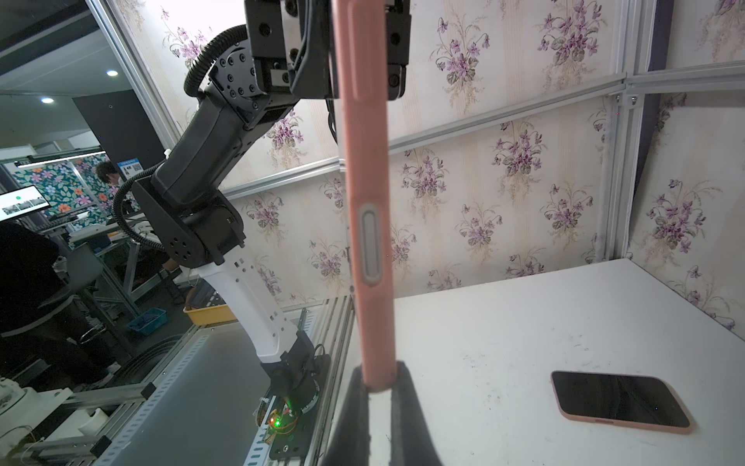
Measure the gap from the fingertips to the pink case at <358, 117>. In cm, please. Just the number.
8.3
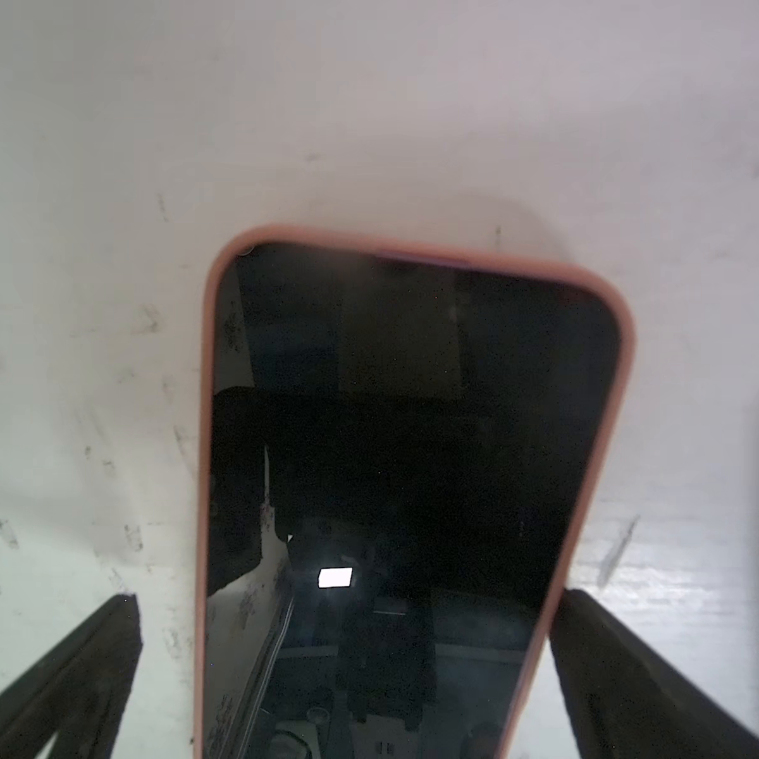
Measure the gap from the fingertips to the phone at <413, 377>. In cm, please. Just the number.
5.5
